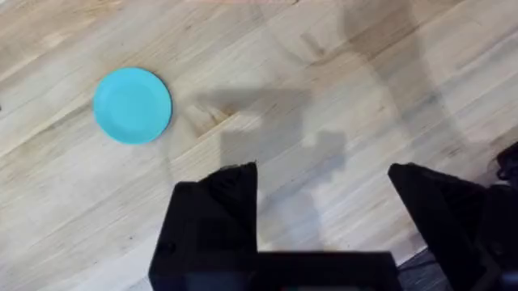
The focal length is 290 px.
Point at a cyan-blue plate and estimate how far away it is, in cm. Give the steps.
Position in the image: (132, 98)
Edges: (93, 105), (171, 105)
Apparent size = 171 - 93 = 78 px
Actual size ≈ 11.7 cm
Distance from the camera = focal length * actual size / apparent size = 290 * 11.7 / 78 = 43.5 cm
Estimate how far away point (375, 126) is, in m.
0.469
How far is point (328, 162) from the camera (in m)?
0.471
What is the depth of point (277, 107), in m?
0.461
